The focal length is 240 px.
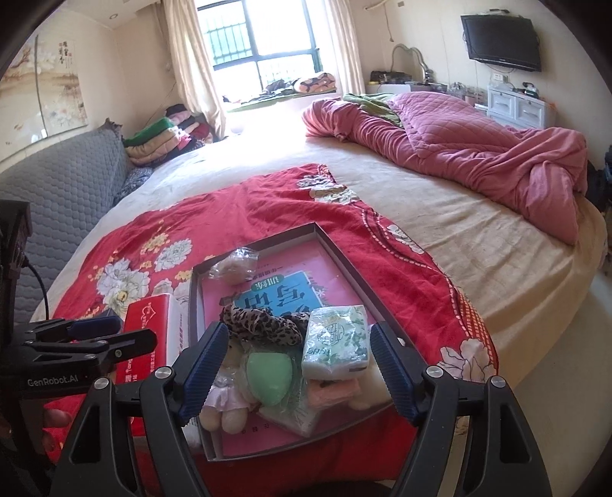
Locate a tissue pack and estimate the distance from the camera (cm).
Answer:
(336,340), 19.0 cm

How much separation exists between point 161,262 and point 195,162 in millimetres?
1005

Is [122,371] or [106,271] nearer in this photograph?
[122,371]

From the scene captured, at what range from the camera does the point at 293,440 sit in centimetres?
17.7

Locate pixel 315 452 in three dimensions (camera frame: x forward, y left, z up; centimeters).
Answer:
(17.3, -1.3, -18.3)

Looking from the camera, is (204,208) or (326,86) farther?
(326,86)

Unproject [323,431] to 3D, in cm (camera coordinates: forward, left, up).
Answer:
(17.1, -2.0, -15.1)

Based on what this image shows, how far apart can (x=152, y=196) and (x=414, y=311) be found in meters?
1.105

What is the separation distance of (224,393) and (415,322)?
223mm

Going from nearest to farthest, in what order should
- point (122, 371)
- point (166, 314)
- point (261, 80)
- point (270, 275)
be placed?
1. point (122, 371)
2. point (166, 314)
3. point (270, 275)
4. point (261, 80)

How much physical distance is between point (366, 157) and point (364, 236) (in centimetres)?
47.4

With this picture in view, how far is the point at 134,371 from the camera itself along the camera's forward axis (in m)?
0.171

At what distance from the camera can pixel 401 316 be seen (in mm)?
260

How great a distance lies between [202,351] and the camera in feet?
0.293

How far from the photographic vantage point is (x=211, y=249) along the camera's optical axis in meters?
0.458

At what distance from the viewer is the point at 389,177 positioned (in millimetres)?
580

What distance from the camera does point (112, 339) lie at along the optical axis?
4.44 inches

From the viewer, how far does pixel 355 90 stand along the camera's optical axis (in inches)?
91.15
